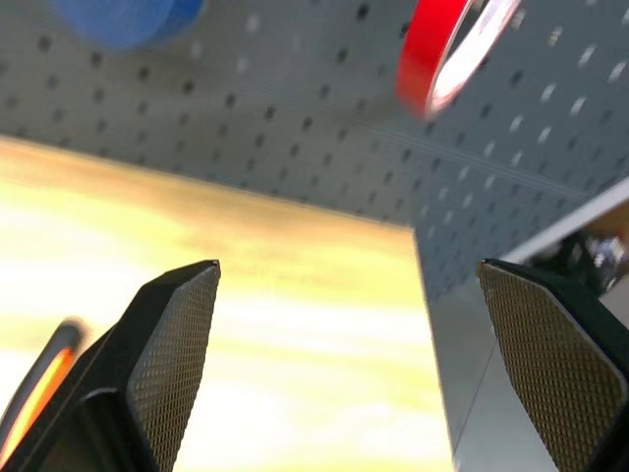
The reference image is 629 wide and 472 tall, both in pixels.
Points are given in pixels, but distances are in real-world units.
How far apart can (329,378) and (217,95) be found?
18.7 cm

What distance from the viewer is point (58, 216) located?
23.8 cm

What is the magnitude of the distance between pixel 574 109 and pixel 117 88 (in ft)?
0.942

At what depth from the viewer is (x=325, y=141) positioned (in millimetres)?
262

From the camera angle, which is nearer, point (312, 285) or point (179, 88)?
point (179, 88)

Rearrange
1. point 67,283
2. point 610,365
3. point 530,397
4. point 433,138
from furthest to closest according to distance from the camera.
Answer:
point 433,138
point 67,283
point 530,397
point 610,365

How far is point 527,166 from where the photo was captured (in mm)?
289

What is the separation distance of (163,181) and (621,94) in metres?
0.310

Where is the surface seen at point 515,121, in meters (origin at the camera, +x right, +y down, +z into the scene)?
(0.136, -0.077, 0.254)

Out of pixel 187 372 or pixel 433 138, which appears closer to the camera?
pixel 187 372

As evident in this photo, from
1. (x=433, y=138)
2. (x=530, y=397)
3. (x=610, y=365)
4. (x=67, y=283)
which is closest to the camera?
(x=610, y=365)

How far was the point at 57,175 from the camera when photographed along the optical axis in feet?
0.827

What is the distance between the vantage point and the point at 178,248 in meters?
0.255

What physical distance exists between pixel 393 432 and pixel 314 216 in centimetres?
16.3

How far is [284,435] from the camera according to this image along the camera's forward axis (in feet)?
0.716

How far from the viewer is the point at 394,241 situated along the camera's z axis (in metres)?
0.333

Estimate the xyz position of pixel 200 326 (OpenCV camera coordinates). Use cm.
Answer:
(-2.6, 2.1, 9.0)

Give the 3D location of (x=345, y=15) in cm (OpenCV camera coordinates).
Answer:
(1.8, -11.3, 19.4)

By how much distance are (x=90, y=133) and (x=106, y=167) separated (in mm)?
26

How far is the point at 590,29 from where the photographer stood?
208 millimetres

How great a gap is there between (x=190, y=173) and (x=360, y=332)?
0.167 m

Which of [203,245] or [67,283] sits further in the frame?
[203,245]

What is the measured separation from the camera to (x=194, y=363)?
0.085 m
